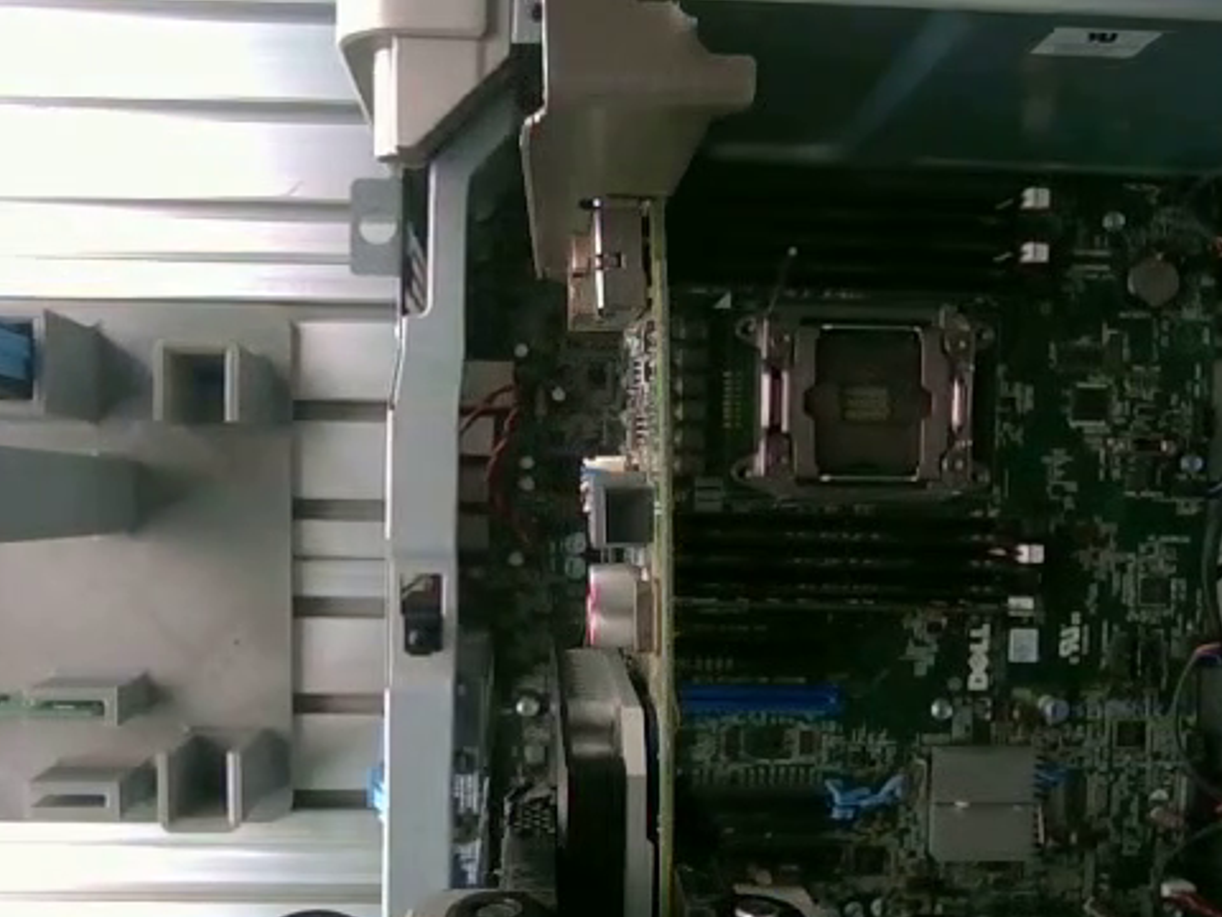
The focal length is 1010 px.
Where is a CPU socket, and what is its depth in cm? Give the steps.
Pixel: (866, 383)
Endpoints: (759, 401), (971, 401)
Apparent size = 971 - 759 = 212 px
Real size ≈ 8.3 cm
Distance = focal length × real size / apparent size = 1010 × 8.3 / 212 = 39.5 cm
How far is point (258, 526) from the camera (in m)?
0.403
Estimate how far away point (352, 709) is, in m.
0.410
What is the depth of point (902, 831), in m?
0.400
